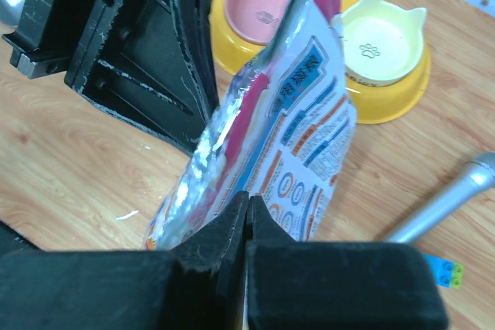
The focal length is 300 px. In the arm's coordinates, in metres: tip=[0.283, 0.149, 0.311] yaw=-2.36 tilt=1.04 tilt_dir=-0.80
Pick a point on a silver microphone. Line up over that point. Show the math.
Silver microphone: pixel (485, 171)
Spot straight below the gripper: (254, 207)
Offset right in the picture ~ 0.319 m
Offset up in the picture ~ 0.046 m
Picture right, in the arm's axes = (cos(yaw), sin(yaw)) = (cos(-2.36), sin(-2.36)) = (-0.710, -0.704)
Picture up, in the arm's axes = (-sin(yaw), cos(yaw)) = (0.704, -0.710)
Move = offset right * picture right + offset up * picture up = 0.319 * (-0.710, -0.704) + 0.046 * (0.704, -0.710) = (-0.194, -0.257) m
Target = tip + move = (0.283, 0.149) + (-0.194, -0.257) = (0.089, -0.108) m
Length of the move = sqrt((-0.194)**2 + (-0.257)**2) = 0.322 m
Lined up to begin with (within 0.02 m)? 0.322 >= 0.02, so no
